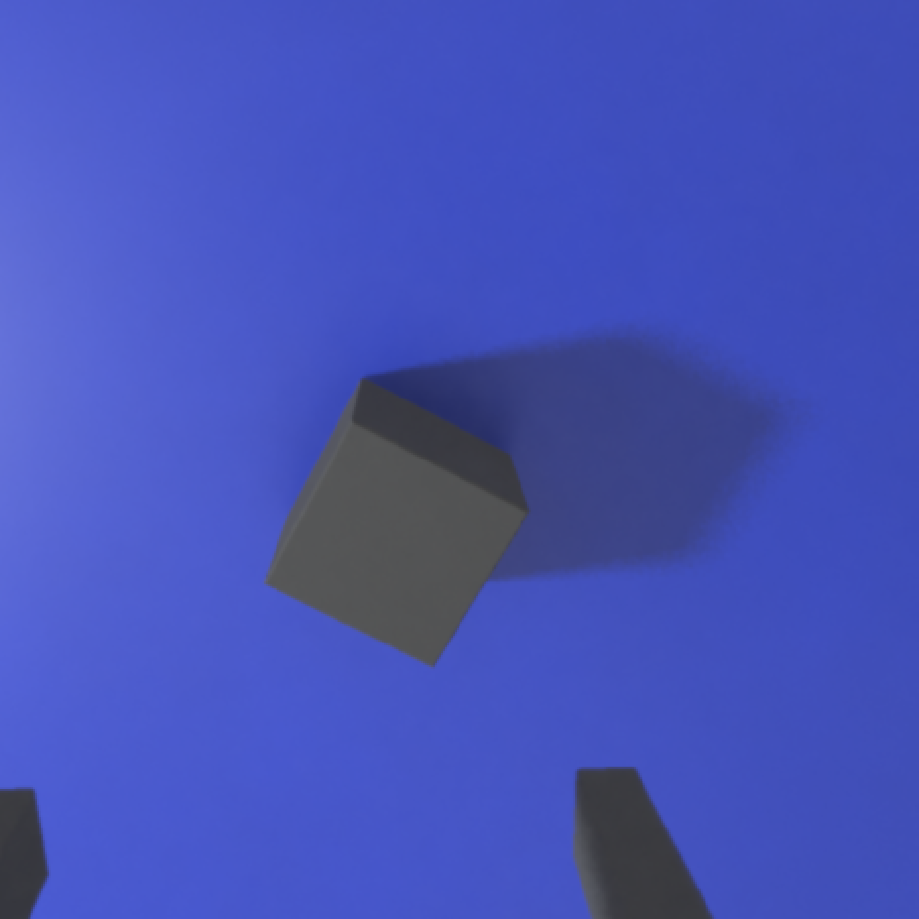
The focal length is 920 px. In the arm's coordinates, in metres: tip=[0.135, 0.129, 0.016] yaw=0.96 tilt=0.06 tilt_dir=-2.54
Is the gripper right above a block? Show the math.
Block: at (398, 524)
Going straight down, the gripper lands at: (350, 553)
Error right in the picture ≈ 0.012 m
Error up in the picture ≈ 0.007 m
Picture right, in the arm's axes = (cos(yaw), sin(yaw)) = (cos(0.96), sin(0.96)) = (0.574, 0.819)
Picture up, in the arm's axes = (-sin(yaw), cos(yaw)) = (-0.819, 0.574)
Move = error right × picture right + error up × picture up = 0.012 × (0.574, 0.819) + 0.007 × (-0.819, 0.574) = (0.001, 0.014) m
Goal = tip + move = (0.135, 0.129) + (0.001, 0.014) = (0.136, 0.143) m
Length of the move = √(0.001² + 0.014²) = 0.014 m
Lined up (within 0.02 m)? 0.014 < 0.02, so yes
